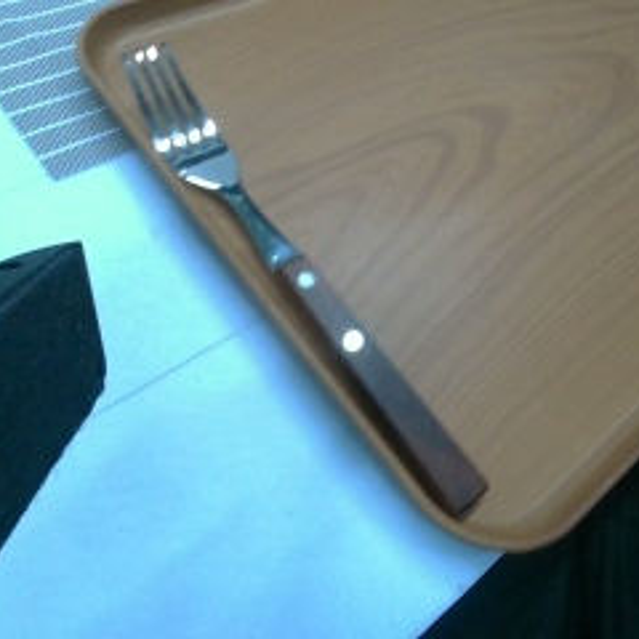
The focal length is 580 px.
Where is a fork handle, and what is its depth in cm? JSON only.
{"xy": [445, 472], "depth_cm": 17.7}
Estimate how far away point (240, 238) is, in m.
0.209
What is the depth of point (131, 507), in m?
0.164
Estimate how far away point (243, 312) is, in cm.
20.0
